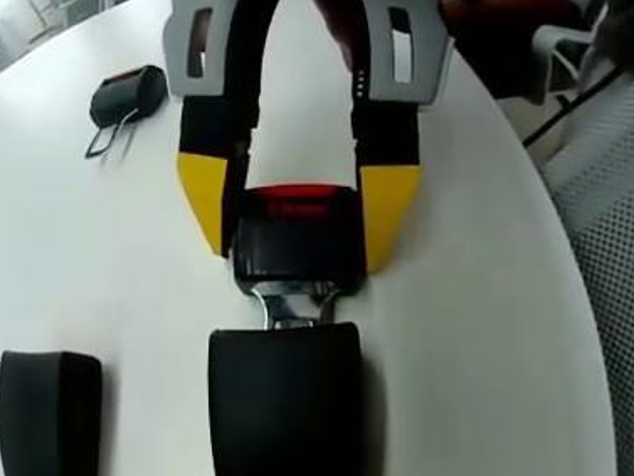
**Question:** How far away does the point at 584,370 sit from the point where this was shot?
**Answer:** 4.8 in

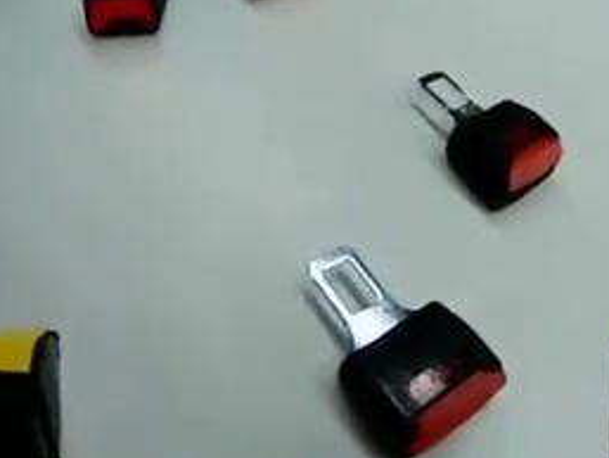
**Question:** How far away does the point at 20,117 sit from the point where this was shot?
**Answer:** 9.8 in

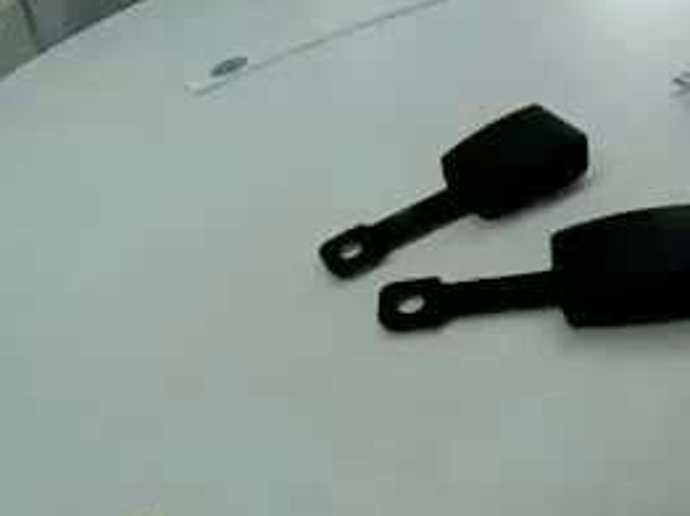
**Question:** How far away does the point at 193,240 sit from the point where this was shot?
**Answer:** 12.7 in

